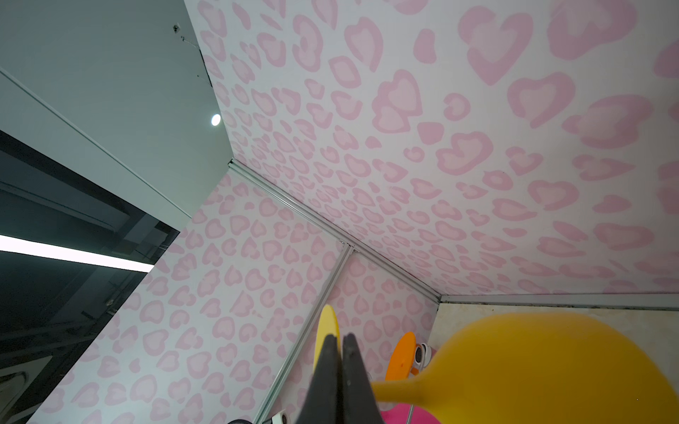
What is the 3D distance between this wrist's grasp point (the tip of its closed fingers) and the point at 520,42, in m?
0.32

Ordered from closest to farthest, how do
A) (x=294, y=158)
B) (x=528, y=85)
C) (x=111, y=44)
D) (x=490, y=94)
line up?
(x=528, y=85), (x=490, y=94), (x=294, y=158), (x=111, y=44)

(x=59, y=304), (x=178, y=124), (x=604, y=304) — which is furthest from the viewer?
(x=59, y=304)

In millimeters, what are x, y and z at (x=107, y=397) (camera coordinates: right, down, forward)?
(-670, 502, 690)

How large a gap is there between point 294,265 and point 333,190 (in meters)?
0.34

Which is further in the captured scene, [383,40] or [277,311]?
[277,311]

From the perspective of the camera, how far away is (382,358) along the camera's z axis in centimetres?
86.0

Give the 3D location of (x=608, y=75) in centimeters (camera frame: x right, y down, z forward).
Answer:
(25.9, -12.4, 22.7)

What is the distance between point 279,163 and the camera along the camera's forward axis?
77.4 centimetres

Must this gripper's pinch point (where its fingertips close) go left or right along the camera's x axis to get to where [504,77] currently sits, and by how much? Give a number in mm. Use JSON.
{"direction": "right", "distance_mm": 194}

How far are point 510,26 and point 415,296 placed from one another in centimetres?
86.7

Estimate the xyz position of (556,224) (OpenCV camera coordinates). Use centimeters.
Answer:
(36.0, 1.8, 38.9)

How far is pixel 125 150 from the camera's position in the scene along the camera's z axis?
5.639ft

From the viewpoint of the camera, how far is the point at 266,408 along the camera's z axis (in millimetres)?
735

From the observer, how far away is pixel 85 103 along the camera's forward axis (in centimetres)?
136.1

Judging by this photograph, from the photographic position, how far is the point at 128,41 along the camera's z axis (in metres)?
1.39

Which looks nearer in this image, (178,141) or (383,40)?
(383,40)

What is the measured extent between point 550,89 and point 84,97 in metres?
2.04

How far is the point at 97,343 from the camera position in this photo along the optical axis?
719mm

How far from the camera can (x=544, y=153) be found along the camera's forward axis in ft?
1.03

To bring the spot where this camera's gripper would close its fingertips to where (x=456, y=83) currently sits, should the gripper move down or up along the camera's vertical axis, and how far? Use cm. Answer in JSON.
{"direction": "up", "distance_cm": 20.9}

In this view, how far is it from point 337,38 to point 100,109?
1842mm

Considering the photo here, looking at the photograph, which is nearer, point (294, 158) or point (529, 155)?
point (529, 155)

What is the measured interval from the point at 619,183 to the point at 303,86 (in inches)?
19.22

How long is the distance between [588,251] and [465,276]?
32.8cm

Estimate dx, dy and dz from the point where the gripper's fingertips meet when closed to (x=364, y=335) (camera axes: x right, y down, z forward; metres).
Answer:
(0.100, 0.370, 0.776)

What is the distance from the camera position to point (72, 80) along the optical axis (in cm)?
125.7
